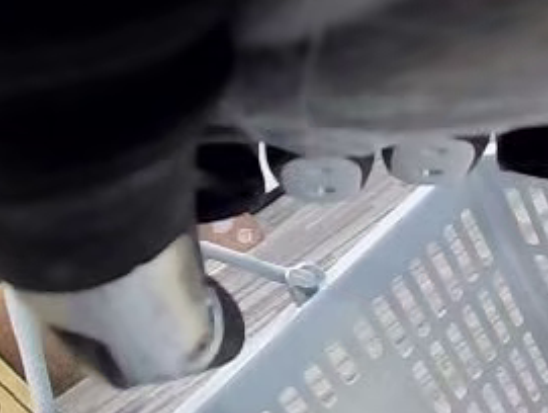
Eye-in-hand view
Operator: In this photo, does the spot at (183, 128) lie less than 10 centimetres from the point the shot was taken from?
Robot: yes
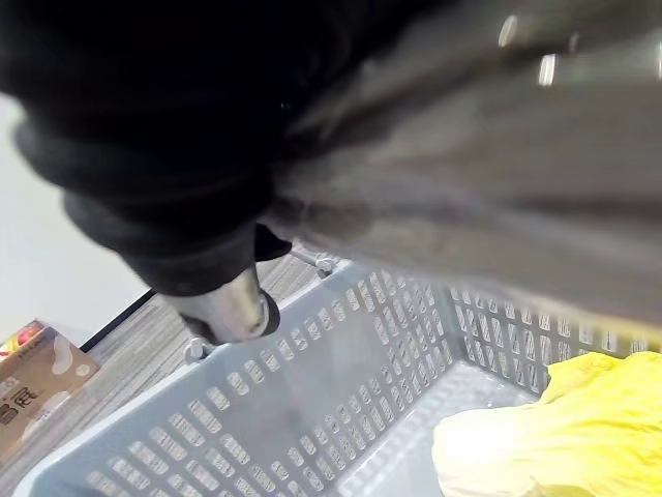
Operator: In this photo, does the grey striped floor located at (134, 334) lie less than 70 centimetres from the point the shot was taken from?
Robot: no
